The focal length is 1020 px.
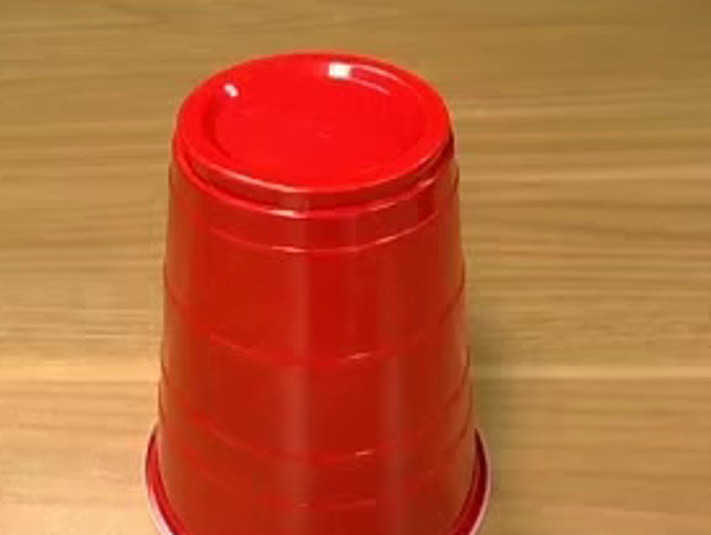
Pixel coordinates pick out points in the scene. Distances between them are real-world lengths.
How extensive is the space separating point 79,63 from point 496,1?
0.737 feet

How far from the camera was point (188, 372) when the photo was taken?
242 mm

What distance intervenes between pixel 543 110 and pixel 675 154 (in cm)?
6.0

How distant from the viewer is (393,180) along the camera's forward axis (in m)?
0.211

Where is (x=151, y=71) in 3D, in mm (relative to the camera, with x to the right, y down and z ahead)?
(-98, -95, 478)

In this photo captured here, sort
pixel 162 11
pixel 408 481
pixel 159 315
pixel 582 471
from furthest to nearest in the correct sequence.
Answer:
pixel 162 11 → pixel 159 315 → pixel 582 471 → pixel 408 481

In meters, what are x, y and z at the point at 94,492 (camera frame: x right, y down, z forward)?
(-0.073, 0.062, 0.287)

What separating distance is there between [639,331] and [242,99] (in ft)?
0.571

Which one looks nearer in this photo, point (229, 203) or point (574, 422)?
point (229, 203)

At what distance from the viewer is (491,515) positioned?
28.7 cm

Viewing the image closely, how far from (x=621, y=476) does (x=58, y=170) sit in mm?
246

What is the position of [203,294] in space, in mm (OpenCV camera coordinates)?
(-34, 6, 226)

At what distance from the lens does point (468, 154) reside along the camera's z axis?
0.426m

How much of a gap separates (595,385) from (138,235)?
6.70 inches

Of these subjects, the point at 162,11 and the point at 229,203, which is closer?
the point at 229,203

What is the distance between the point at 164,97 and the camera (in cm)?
45.8

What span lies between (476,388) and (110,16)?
311mm

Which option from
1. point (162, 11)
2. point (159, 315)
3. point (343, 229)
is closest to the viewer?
point (343, 229)

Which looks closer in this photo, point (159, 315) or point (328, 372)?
point (328, 372)

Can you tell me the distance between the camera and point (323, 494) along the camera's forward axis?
24.6 cm

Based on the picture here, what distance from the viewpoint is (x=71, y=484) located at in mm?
289

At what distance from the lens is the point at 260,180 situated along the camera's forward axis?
208 mm

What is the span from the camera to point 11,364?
0.324m
